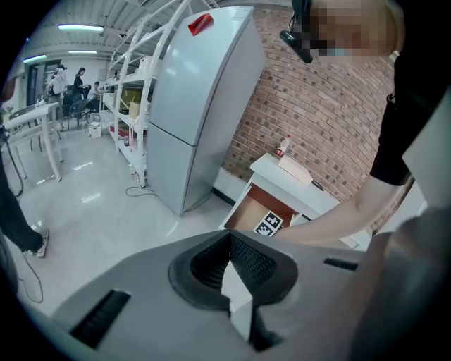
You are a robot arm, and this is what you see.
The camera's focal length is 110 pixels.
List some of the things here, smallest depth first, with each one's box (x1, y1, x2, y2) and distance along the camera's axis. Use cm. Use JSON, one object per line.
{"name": "white table", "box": [220, 154, 371, 250], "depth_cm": 46.5}
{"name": "white cardboard box", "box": [278, 154, 313, 185], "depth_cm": 64.9}
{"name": "plastic bottle", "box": [276, 135, 290, 157], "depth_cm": 82.7}

